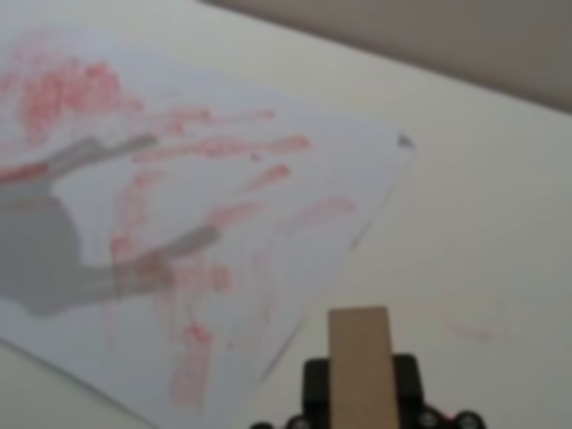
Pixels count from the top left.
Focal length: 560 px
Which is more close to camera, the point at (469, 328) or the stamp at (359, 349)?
The stamp at (359, 349)

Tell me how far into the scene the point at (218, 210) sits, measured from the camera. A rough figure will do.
12 inches

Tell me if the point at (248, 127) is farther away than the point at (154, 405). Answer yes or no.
Yes

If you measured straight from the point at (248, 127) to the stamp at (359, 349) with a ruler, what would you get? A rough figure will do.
8 inches

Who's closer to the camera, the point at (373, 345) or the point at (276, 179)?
The point at (373, 345)

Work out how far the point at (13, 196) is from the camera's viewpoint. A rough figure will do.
12 inches

